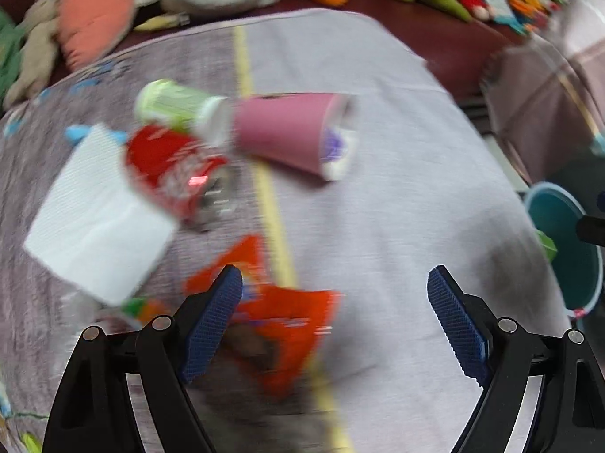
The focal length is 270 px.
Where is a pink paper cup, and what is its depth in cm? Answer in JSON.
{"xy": [307, 131], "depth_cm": 18.5}
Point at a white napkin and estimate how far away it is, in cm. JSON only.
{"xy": [110, 255], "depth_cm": 16.9}
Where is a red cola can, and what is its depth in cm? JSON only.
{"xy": [181, 173], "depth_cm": 16.5}
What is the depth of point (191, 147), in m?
0.18
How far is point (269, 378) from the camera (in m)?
0.14
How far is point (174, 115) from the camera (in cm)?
20.2
